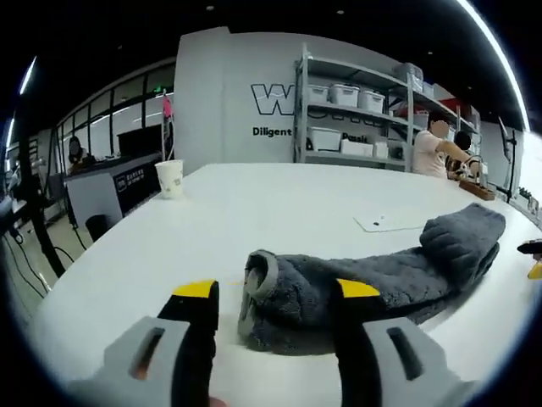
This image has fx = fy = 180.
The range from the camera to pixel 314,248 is 22.7 cm.
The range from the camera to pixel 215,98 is 199.8 cm.
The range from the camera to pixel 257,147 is 241.9 cm.
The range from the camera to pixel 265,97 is 216.8 cm.
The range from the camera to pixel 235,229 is 27.0 cm.
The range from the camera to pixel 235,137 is 233.6 cm.
